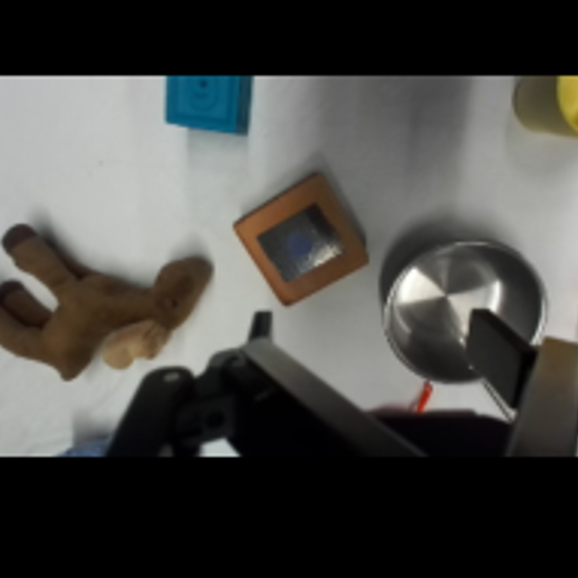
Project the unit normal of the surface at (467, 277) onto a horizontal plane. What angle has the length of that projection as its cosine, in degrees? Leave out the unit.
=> 83
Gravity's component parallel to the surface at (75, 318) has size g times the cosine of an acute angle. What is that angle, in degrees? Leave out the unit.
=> 85
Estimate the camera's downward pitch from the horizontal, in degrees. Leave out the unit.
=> 72
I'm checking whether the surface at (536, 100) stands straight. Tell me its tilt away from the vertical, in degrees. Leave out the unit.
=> 8
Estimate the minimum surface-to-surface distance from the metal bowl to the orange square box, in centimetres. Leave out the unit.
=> 3.6
